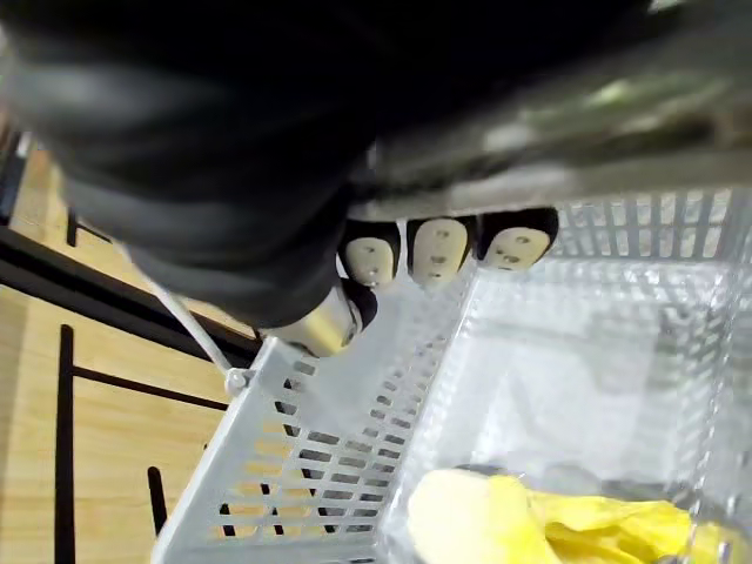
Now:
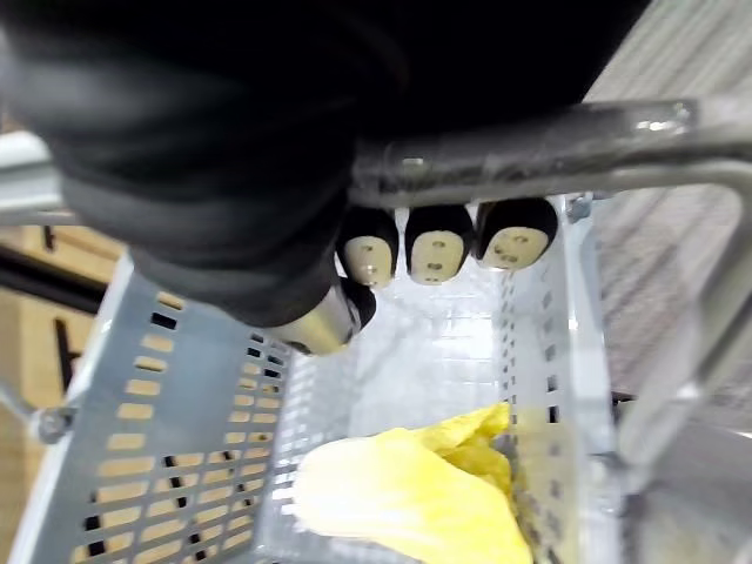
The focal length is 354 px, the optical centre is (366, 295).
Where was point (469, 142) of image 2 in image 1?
moved
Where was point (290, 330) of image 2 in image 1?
on the gripper
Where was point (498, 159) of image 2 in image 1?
moved
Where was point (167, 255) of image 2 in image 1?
on the gripper
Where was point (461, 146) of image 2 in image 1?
moved
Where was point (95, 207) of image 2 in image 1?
on the gripper
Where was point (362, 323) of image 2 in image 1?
on the gripper
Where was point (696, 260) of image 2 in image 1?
out of view
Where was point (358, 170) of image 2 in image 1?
on the gripper
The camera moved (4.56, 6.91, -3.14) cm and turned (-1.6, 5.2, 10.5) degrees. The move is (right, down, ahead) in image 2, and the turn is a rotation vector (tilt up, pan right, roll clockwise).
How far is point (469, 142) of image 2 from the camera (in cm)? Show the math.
Same point in image 1: it moved, so can't triangulate
Estimated depth ≈ 6.3 cm
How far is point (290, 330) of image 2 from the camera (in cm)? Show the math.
Same point in image 1: it moves with the camera, so can't triangulate
Estimated depth ≈ 9.0 cm
